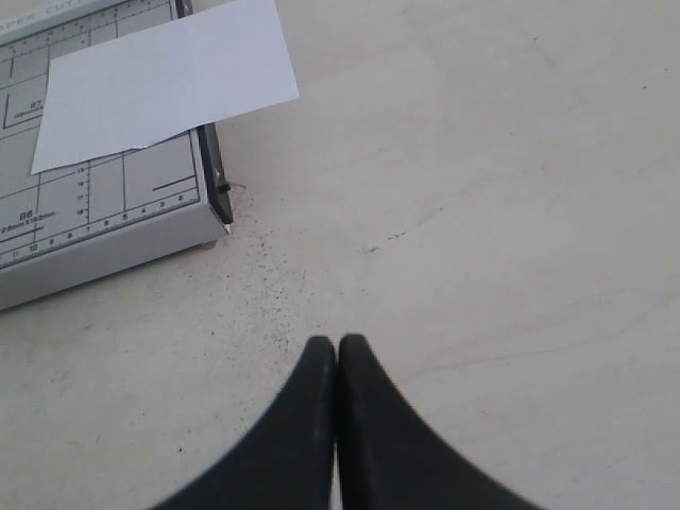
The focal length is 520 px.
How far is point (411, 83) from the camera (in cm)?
33.5
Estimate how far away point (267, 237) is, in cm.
29.7
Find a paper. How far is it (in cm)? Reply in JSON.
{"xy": [129, 92], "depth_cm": 32.8}
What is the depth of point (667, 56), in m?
0.304
